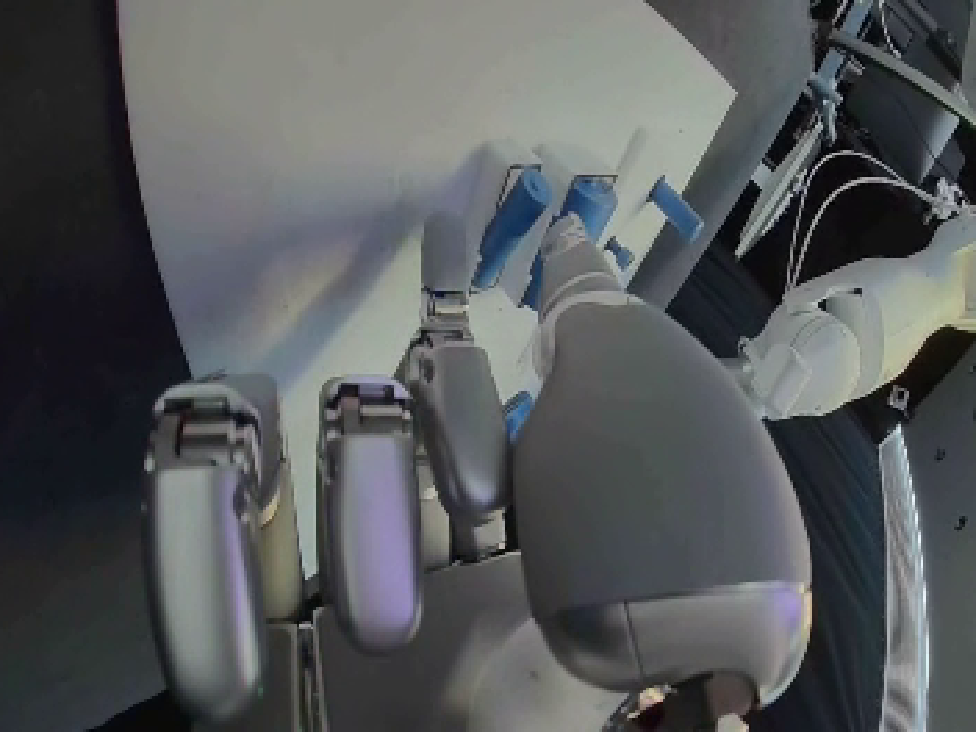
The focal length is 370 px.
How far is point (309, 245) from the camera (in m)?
0.109
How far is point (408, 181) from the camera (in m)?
0.121
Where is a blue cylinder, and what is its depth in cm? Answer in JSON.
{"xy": [528, 198], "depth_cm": 13.1}
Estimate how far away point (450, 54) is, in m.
0.100
